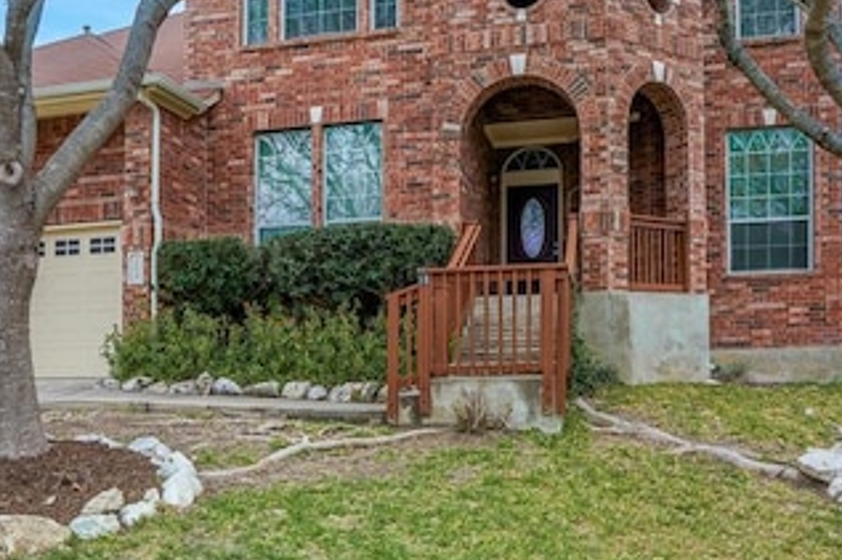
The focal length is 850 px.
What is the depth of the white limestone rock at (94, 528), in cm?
470.3
